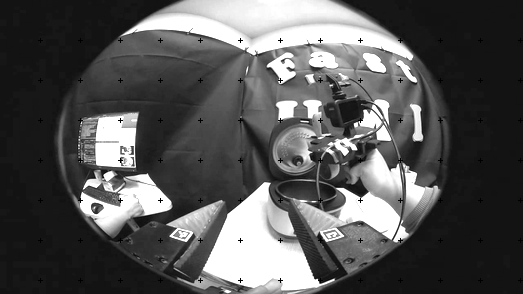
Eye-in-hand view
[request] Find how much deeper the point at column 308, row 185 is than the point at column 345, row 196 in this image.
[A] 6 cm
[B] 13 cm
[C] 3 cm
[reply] B
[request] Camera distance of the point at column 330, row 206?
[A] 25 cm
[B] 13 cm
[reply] A
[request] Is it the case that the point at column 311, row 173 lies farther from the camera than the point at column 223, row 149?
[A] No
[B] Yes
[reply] A
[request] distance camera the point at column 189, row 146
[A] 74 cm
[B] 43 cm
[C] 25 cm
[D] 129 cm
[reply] A
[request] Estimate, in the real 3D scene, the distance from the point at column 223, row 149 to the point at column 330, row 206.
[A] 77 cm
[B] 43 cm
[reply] A
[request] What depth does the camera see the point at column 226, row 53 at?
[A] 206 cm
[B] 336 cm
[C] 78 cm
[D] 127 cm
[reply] C
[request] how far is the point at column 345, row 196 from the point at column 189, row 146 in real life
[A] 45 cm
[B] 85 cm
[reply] B
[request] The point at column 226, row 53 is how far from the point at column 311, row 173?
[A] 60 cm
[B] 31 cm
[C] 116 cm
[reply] C
